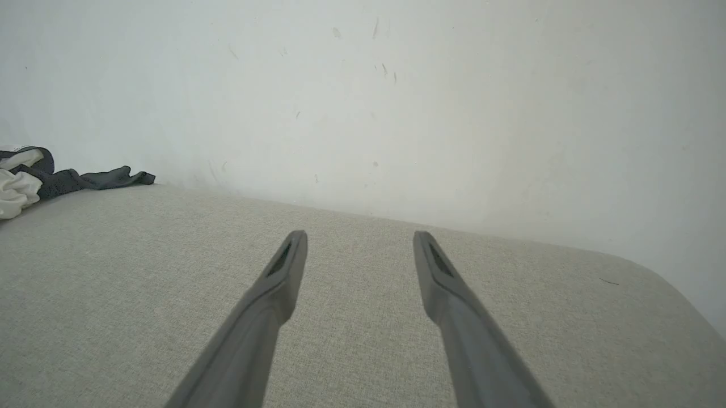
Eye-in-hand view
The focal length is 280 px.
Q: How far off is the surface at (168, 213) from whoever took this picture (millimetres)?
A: ~420 millimetres
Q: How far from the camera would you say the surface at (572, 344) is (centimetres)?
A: ~24.9 centimetres
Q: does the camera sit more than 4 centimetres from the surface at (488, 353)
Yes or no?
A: Yes
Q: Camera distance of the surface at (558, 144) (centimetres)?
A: ~43.4 centimetres
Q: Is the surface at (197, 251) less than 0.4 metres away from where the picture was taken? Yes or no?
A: Yes
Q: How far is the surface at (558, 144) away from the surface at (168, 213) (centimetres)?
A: ~61.2 centimetres
